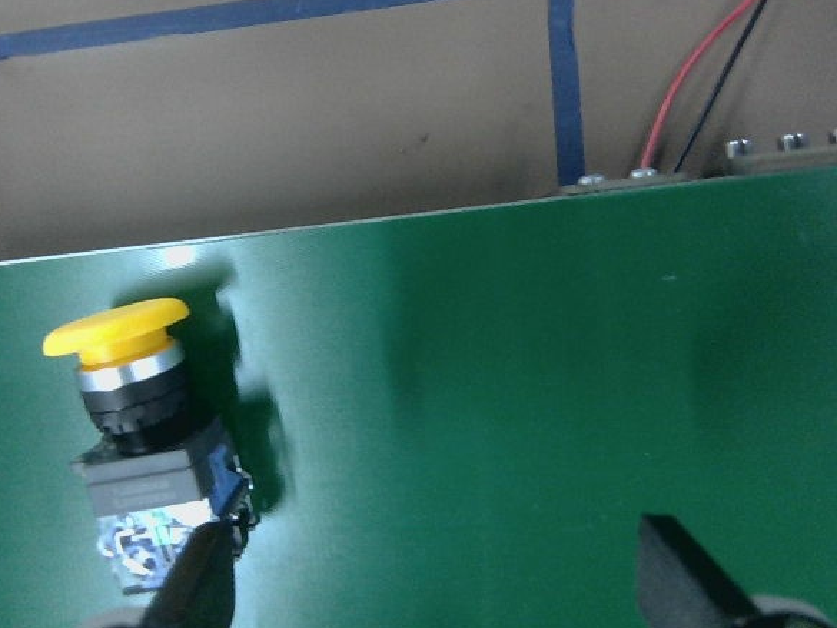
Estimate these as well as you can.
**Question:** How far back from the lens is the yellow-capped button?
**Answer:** About 0.18 m

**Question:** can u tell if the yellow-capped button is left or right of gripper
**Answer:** Left

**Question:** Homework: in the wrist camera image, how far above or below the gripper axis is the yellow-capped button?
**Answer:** 0.05 m up

